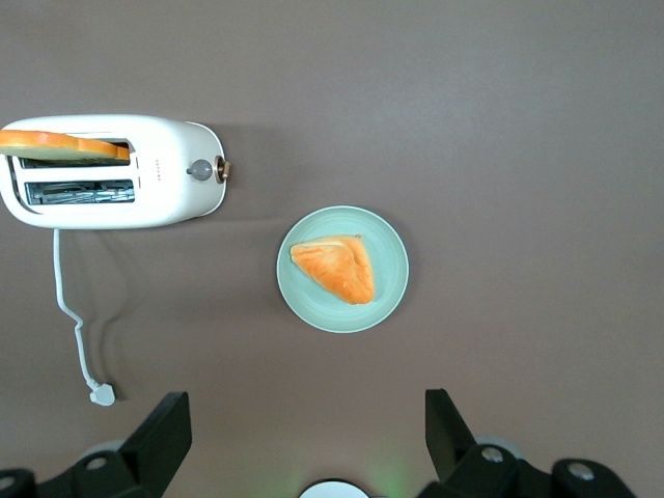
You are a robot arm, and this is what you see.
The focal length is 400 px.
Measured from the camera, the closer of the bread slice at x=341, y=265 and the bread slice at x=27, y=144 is the bread slice at x=27, y=144.
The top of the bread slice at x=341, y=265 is 46 mm above the table.
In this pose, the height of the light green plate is 17 mm.
